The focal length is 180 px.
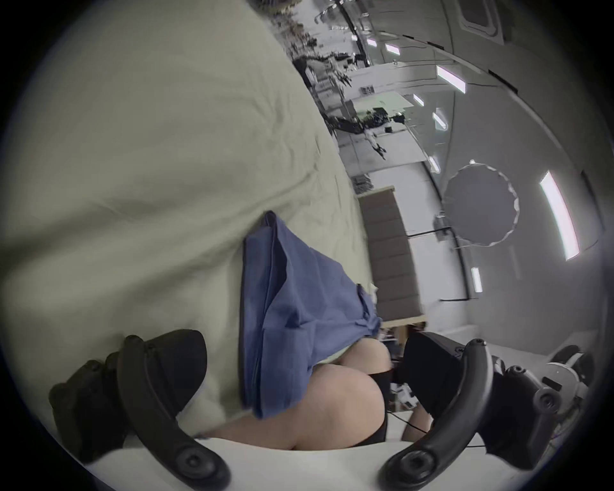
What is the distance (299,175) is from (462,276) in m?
8.225

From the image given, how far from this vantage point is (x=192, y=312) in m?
0.086

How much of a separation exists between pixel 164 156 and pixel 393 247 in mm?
1462

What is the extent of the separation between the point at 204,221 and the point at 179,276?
4.1 centimetres

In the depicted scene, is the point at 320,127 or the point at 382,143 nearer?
the point at 320,127

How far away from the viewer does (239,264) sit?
132mm

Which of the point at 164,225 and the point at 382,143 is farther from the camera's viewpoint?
the point at 382,143

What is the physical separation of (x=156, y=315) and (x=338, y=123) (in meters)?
2.964

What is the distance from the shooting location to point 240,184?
14.8 centimetres

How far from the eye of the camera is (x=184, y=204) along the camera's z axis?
94mm

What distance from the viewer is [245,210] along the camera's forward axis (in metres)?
0.149

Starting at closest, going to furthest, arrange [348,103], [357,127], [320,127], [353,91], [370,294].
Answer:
[320,127] → [370,294] → [357,127] → [348,103] → [353,91]

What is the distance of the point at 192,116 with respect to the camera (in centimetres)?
10.0

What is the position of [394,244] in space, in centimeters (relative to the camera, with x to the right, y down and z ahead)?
(68.8, -1.6, 133.0)

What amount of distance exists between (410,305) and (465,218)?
105.6cm

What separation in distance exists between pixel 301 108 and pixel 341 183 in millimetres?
405

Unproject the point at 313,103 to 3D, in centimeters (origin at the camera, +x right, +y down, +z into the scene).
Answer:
(3.3, -75.0, 76.1)

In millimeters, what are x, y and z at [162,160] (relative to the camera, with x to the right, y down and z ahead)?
(-88, -52, 79)

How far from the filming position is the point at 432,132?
252.95 inches

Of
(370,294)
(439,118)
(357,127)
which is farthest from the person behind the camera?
(439,118)

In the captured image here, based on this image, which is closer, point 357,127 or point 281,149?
point 281,149

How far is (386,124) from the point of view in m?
2.083

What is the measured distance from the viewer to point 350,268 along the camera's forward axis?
566 millimetres
